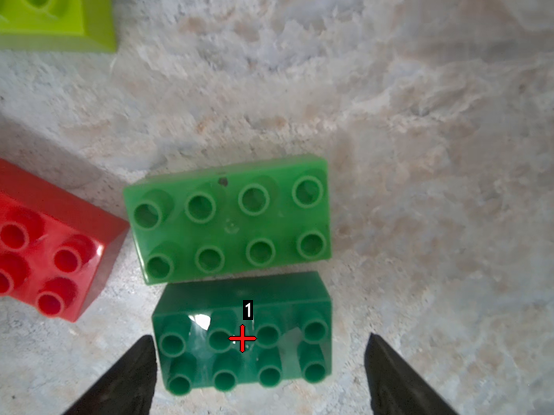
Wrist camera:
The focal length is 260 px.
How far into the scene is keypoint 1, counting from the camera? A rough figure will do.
4in

